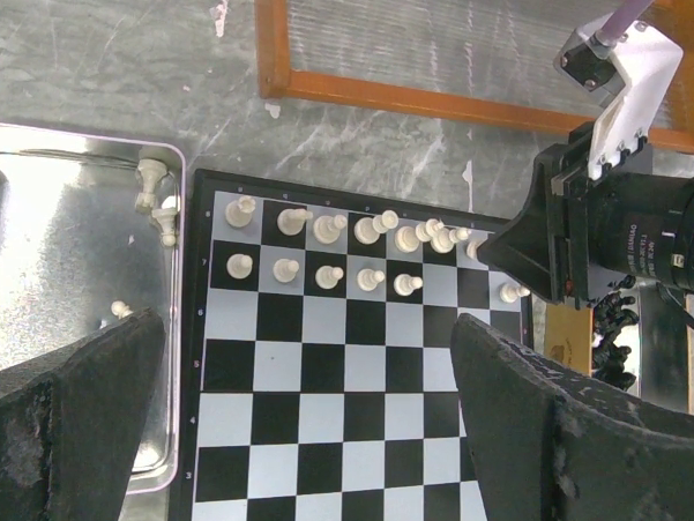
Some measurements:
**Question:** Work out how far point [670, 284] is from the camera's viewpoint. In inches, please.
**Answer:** 10.5 inches

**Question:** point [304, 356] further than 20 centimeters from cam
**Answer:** Yes

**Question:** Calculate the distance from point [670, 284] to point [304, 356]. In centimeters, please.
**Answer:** 21.4 centimeters

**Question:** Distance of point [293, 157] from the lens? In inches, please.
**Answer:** 14.6 inches

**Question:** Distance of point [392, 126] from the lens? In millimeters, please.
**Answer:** 413 millimeters

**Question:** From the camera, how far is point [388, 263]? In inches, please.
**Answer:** 14.6 inches

